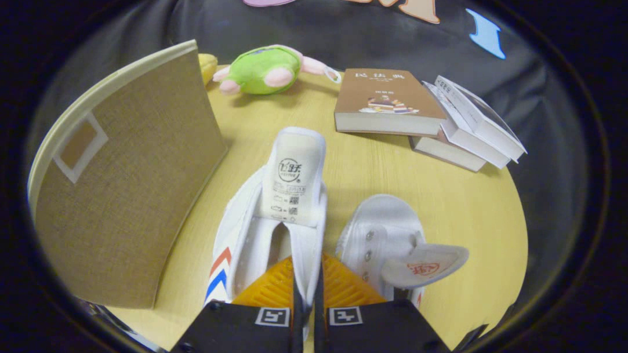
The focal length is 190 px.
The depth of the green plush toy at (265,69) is 257 millimetres.
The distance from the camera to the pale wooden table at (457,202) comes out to 234 millimetres.
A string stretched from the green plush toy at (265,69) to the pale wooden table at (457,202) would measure 388 millimetres.
